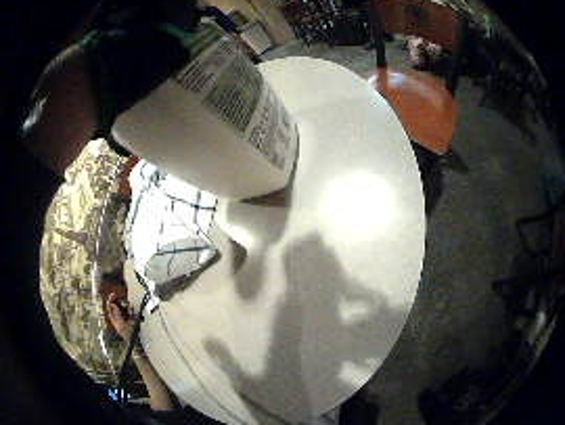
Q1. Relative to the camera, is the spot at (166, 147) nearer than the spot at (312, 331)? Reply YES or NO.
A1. YES

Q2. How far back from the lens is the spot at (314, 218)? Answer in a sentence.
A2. Seen from the camera, the spot at (314, 218) lies at a depth of 12.5 cm.

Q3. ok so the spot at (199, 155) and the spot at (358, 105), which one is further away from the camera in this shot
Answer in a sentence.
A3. In this photo, of the spot at (199, 155) and the spot at (358, 105), the more distant one is the spot at (358, 105).

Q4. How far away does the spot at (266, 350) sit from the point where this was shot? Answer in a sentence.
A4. Relative to the camera, the spot at (266, 350) sits at a depth of 10.6 cm.

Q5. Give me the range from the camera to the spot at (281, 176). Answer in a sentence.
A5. By my estimate, the spot at (281, 176) is 12.8 cm from the camera.

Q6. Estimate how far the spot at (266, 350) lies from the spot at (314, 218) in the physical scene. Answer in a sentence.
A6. The spot at (314, 218) and the spot at (266, 350) sit about 12.1 cm from each other.

